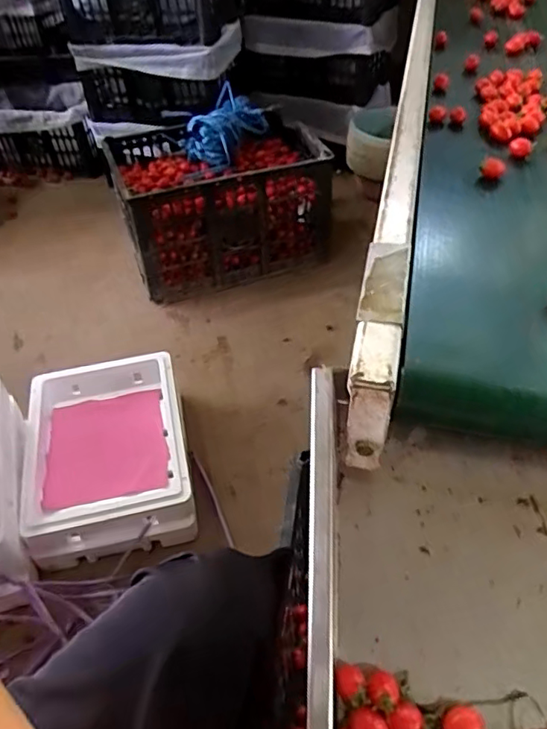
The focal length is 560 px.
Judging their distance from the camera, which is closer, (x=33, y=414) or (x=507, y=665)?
(x=507, y=665)

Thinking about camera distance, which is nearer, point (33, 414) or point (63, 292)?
point (33, 414)

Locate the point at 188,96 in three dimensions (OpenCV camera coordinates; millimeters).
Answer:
(-238, -747, 1555)

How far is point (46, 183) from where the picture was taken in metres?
1.779

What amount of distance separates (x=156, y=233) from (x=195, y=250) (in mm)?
107

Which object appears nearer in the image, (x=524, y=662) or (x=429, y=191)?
(x=524, y=662)

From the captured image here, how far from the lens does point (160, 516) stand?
2.838ft

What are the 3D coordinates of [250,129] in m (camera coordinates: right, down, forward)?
(-0.057, -0.571, 1.353)

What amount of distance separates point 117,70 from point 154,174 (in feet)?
1.275

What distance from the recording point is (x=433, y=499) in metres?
0.490

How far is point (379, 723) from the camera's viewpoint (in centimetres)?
40.7

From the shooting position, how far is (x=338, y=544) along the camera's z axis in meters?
0.483

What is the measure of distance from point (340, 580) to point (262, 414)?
63.9cm

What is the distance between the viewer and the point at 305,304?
133.2cm

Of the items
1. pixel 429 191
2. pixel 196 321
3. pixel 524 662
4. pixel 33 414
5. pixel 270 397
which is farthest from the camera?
pixel 196 321

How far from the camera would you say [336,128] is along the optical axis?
1.643 meters

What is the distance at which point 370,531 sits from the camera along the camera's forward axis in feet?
1.596

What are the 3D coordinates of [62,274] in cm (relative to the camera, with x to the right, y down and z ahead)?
(-57.3, -24.4, 151.3)

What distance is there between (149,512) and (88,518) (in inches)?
3.60

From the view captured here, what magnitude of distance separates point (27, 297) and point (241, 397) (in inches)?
26.45

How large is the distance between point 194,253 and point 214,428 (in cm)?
45.8

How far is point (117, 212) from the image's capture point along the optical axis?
5.002 ft

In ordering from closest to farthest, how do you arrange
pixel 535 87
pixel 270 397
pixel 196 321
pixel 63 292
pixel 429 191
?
pixel 429 191 < pixel 535 87 < pixel 270 397 < pixel 196 321 < pixel 63 292
